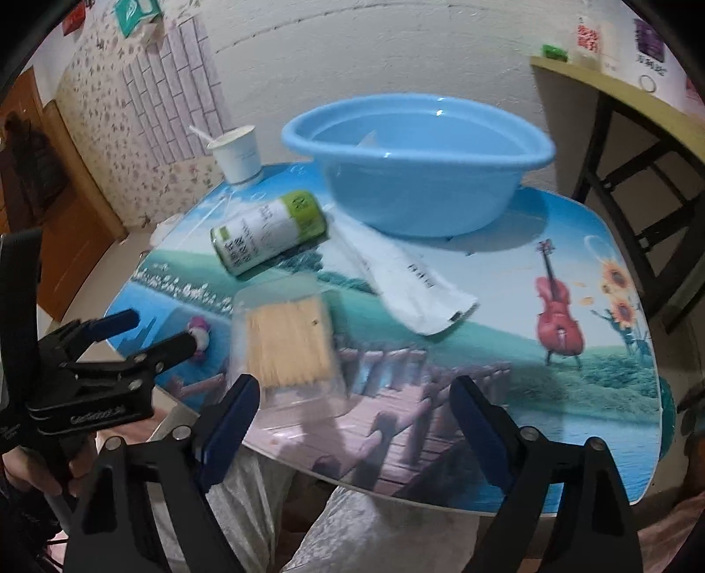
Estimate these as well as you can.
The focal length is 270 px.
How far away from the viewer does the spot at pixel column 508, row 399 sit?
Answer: 0.136 meters
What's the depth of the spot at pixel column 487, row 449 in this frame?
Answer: 0.072 meters
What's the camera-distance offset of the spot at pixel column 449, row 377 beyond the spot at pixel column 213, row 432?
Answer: 0.081 meters
